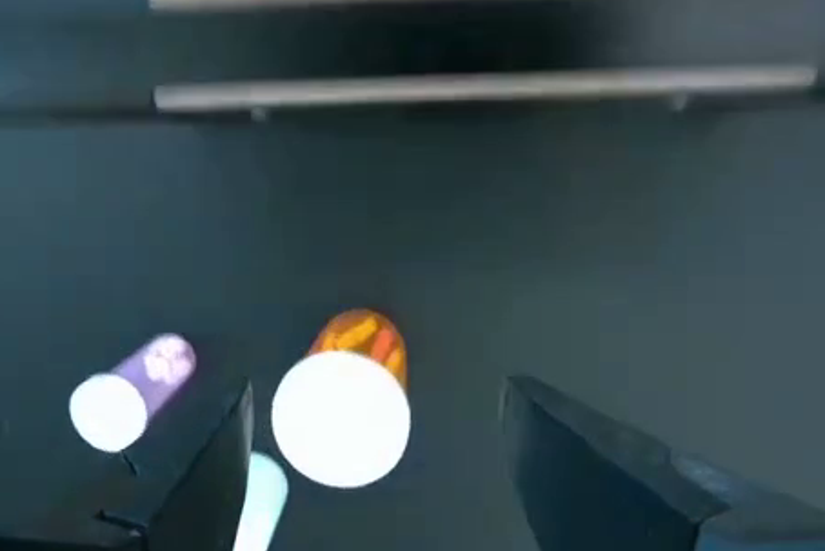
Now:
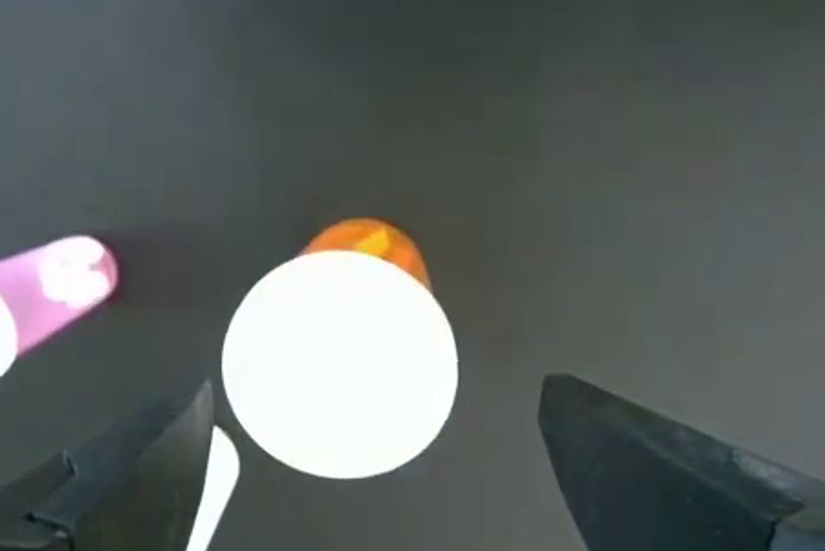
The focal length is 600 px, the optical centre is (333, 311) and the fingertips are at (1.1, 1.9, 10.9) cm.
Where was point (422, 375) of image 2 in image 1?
[385, 422]
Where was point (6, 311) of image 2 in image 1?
[142, 396]
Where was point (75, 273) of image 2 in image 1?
[167, 360]
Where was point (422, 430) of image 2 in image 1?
[387, 453]
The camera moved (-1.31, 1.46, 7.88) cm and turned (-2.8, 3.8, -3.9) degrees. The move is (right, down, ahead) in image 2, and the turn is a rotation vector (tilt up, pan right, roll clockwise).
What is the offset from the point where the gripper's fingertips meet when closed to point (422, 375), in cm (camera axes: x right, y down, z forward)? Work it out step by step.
Same point in image 1: (385, 422)
Lens distortion: small
With the camera's turn undone = (385, 422) rotated by (2.8, -3.8, 3.9) degrees = (338, 394)
Shift in x = 338 - 422 = -84 px
Pixels from centre = 338 - 333 = 5 px
Depth = (focal length * move right - pixels from centre * move ahead) / shift = (600 * (-1.31) - 5 * 7.88) / (-84) = (-786 - 39.4) / (-84) = -825.4 / (-84) = 9.8 cm
Right of the camera = (x - centre x) * depth / focal length = (422 - 333) * 9.8 / 600 = 1.5 cm
Down from the camera = (y - centre y) * depth / focal length = (375 - 311) * 9.8 / 600 = 1.0 cm
Offset = (right, down, depth) - fingertips = (1.5, 1.0, 9.8) - (1.1, 1.9, 10.9) = (0.4, -0.9, -1.1) cm
Is that point where the fingertips would close? maybe
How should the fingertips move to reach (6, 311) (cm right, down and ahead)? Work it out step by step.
Same point in image 1: (142, 396)
Lens distortion: small
With the camera's turn undone = (142, 396) rotated by (2.8, -3.8, 3.9) degrees = (94, 353)
Shift in x = 94 - 6 = 88 px
Pixels from centre = 94 - 333 = -239 px
Depth = (focal length * move right - pixels from centre * move ahead) / shift = (600 * (-1.31) - (-239) * 7.88) / 88 = (-786 - (-1883.32)) / 88 = 1097.32 / 88 = 12.5 cm
Right of the camera = (x - centre x) * depth / focal length = (6 - 333) * 12.5 / 600 = -6.8 cm
Down from the camera = (y - centre y) * depth / focal length = (311 - 311) * 12.5 / 600 = 0.0 cm
Offset = (right, down, depth) - fingertips = (-6.8, 0.0, 12.5) - (1.1, 1.9, 10.9) = (-7.9, -1.9, 1.6) cm
Is that point where the fingertips would close? no
